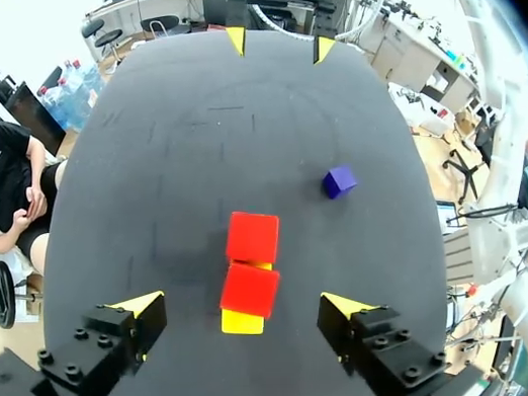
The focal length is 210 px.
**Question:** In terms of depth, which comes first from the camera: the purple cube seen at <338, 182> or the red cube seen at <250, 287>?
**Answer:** the red cube

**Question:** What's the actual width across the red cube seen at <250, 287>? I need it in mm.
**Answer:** 31 millimetres

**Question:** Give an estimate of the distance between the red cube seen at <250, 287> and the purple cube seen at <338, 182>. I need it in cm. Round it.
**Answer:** 19 centimetres

